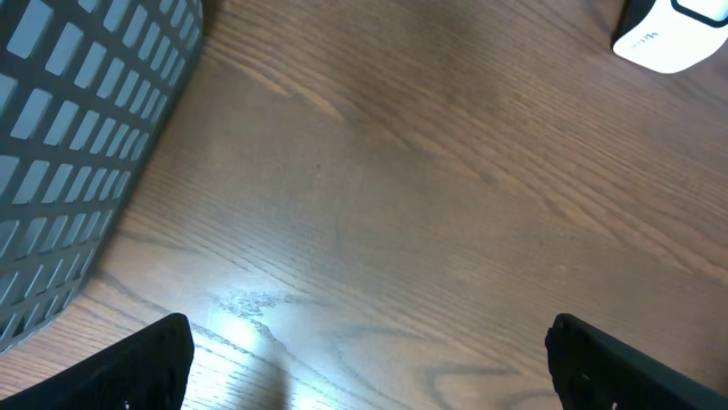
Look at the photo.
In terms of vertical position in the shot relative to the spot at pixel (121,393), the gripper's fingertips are further up.
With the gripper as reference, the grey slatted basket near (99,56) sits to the left.
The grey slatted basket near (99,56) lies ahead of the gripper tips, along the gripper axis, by 16cm.
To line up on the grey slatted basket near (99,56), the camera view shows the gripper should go up.
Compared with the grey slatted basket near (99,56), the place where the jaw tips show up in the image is lower.
